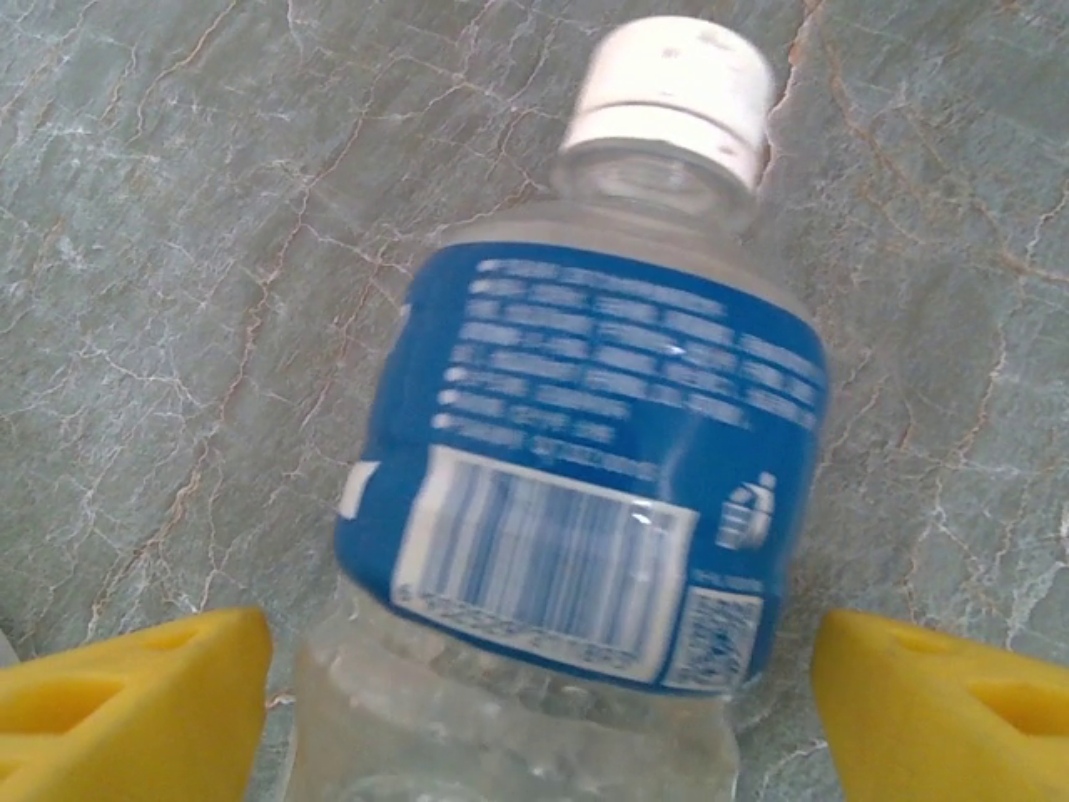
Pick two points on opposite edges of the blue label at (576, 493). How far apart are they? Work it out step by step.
Real size ≈ 4.7 cm
Edges: (534, 662), (634, 262)
Size in pixels = √((634 − 534)² + (662 − 262)²) = 412 px
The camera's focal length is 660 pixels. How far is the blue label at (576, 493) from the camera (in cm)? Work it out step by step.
Distance = focal length × real size / size in pixels = 660 × 4.7 / 412 = 7.5 cm
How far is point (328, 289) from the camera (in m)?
0.15
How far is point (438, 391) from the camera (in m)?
0.08
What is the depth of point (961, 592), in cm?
11.8
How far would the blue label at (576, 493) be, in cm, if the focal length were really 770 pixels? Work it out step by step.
Distance = focal length × real size / size in pixels = 770 × 4.7 / 412 = 8.8 cm
